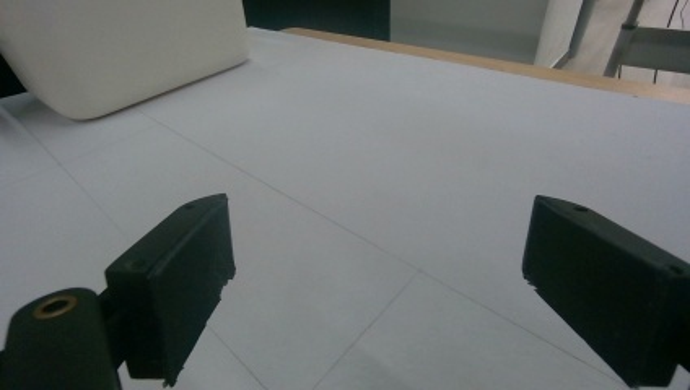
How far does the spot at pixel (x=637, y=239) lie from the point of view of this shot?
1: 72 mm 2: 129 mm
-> 1: 72 mm
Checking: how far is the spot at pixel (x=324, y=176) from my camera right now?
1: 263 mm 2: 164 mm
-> 1: 263 mm
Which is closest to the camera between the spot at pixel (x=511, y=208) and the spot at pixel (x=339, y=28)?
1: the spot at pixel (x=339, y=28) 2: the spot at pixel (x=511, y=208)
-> 2: the spot at pixel (x=511, y=208)
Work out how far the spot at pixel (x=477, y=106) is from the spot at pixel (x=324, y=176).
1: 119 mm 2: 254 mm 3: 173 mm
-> 3: 173 mm
